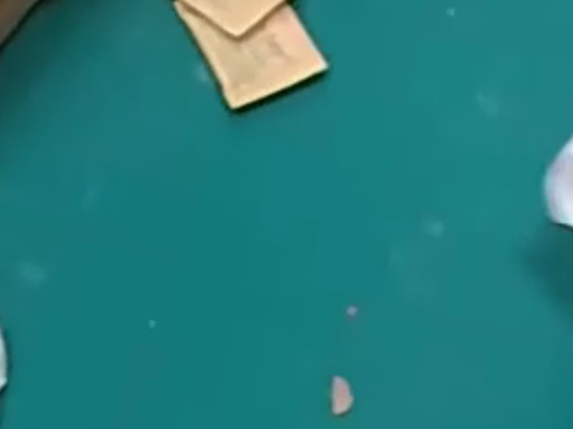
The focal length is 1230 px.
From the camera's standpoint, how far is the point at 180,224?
38.8 centimetres

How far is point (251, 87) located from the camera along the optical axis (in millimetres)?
406

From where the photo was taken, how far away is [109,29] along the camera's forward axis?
0.418 meters

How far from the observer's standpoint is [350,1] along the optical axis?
0.423 m

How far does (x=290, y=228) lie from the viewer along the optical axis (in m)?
0.388

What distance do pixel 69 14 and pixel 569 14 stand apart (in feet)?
0.557

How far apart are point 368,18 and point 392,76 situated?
0.079 feet

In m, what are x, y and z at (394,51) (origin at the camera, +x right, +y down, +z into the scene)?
(0.036, -0.054, 0.415)

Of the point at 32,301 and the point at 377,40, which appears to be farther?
the point at 377,40

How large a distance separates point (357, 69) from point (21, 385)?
0.492 ft

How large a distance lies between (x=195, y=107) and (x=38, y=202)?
0.060 meters

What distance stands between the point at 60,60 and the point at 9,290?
8.4cm

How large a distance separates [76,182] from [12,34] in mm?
60

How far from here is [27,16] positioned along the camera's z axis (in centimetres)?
41.7

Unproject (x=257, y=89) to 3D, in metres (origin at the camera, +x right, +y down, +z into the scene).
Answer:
(-0.009, -0.041, 0.405)

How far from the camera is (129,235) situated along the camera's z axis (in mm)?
386

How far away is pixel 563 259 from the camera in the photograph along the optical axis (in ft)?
1.264

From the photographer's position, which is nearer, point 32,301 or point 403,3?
point 32,301

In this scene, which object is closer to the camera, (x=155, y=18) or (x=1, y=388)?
(x=1, y=388)

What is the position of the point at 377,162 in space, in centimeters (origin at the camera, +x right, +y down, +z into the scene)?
(2.9, -1.7, 39.6)

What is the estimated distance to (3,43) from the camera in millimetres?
411
